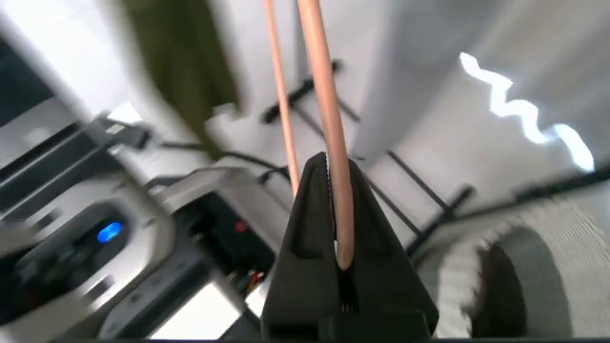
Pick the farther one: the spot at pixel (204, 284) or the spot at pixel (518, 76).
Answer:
The spot at pixel (518, 76).
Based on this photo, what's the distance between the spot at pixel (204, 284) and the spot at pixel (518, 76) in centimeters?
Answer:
About 136.2 centimetres.
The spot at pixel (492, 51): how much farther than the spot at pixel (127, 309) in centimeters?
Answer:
About 87.0 centimetres.
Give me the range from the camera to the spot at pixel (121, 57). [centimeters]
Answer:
About 126.4 centimetres.
